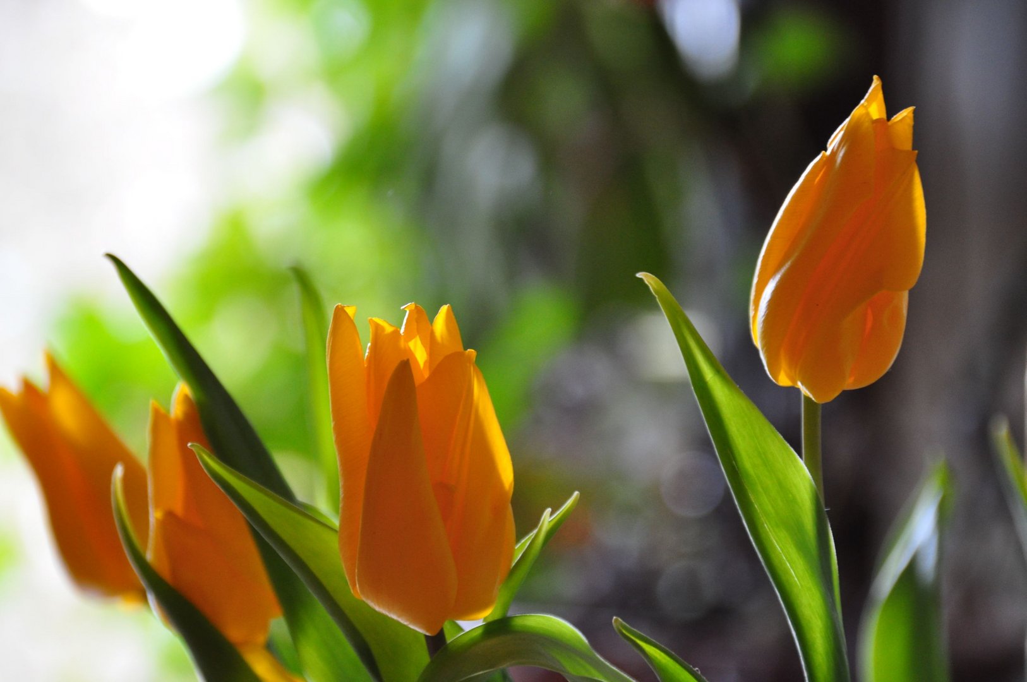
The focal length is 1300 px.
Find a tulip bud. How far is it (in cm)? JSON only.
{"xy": [842, 258], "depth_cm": 22.1}
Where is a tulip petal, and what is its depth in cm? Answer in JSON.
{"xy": [348, 429], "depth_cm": 21.8}
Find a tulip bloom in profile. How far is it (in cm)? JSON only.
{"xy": [420, 470], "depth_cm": 21.1}
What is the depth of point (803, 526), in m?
0.238
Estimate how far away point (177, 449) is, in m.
0.248
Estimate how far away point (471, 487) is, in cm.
22.1
